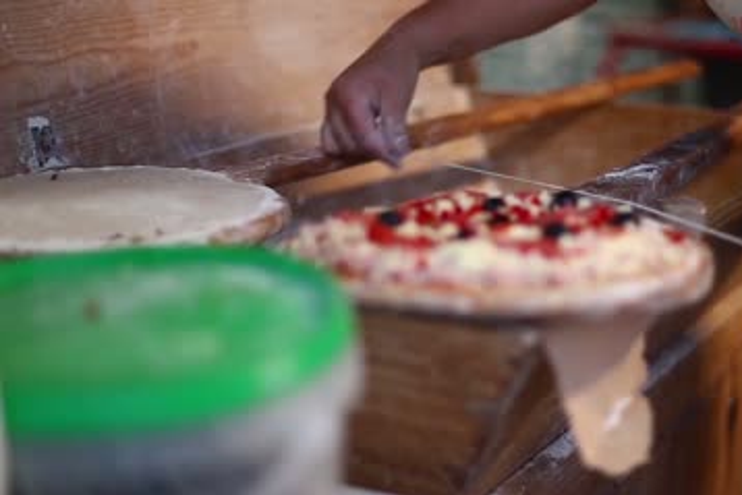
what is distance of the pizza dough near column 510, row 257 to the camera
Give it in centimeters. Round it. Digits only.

129

